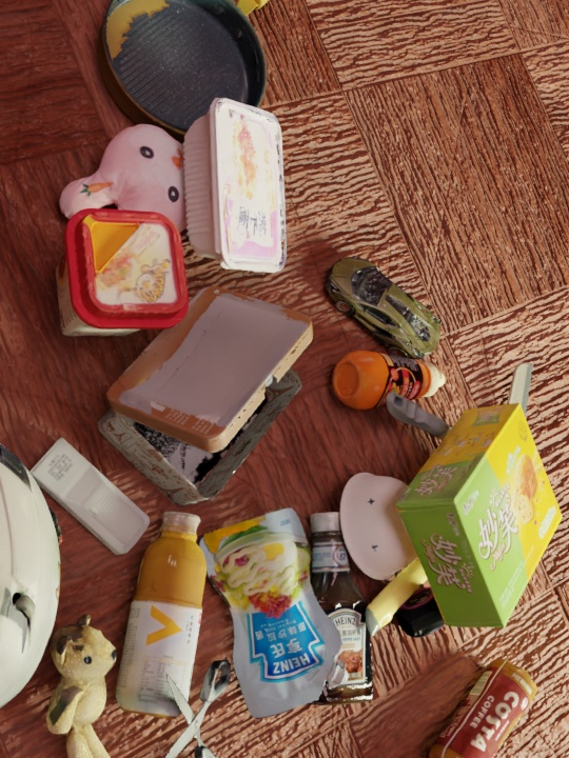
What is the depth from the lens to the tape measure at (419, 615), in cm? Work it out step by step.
Opposite edges: (396, 623), (436, 603)
Physical size across the line of sight ~ 4.9 cm
Apparent size = sqrt((436 - 396)**2 + (623 - 603)**2) = 45 px
Focal length ~ 970 px
Depth = focal length * physical size / apparent size = 970 * 4.9 / 45 = 105.6 cm
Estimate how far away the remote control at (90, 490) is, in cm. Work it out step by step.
Opposite edges: (43, 455), (138, 541)
Physical size across the line of sight ~ 12.4 cm
Apparent size = sqrt((138 - 43)**2 + (541 - 455)**2) = 128 px
Depth = focal length * physical size / apparent size = 970 * 12.4 / 128 = 94.0 cm
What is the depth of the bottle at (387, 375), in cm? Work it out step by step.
Opposite edges: (333, 392), (440, 370)
Physical size across the line of sight ~ 12.5 cm
Apparent size = sqrt((440 - 333)**2 + (392 - 370)**2) = 109 px
Depth = focal length * physical size / apparent size = 970 * 12.5 / 109 = 111.2 cm
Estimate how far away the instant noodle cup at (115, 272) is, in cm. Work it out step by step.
Opposite edges: (57, 275), (185, 275)
Physical size across the line of sight ~ 12.5 cm
Apparent size = 185 - 57 = 128 px
Depth = focal length * physical size / apparent size = 970 * 12.5 / 128 = 94.7 cm
